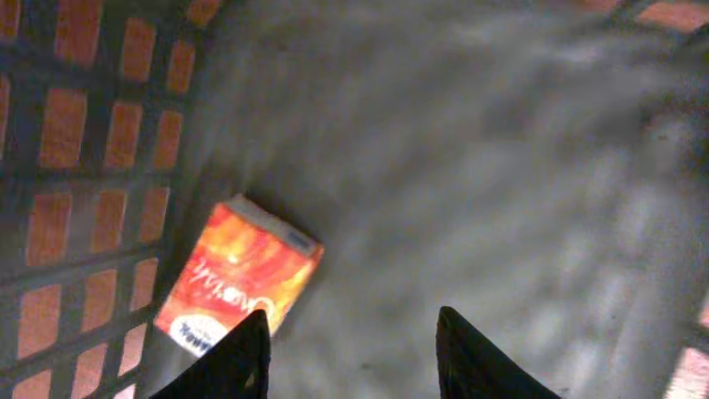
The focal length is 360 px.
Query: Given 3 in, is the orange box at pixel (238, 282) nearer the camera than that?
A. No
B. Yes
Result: A.
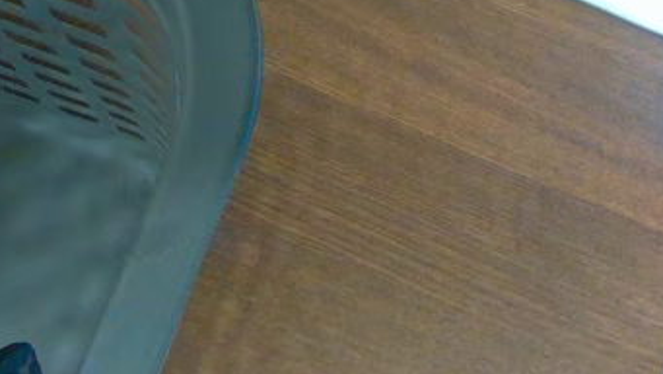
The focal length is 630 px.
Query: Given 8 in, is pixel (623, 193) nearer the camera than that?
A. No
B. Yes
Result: A.
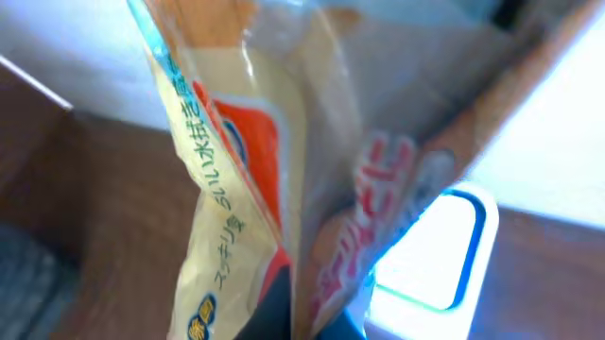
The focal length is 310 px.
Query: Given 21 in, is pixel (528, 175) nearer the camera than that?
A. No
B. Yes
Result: B.
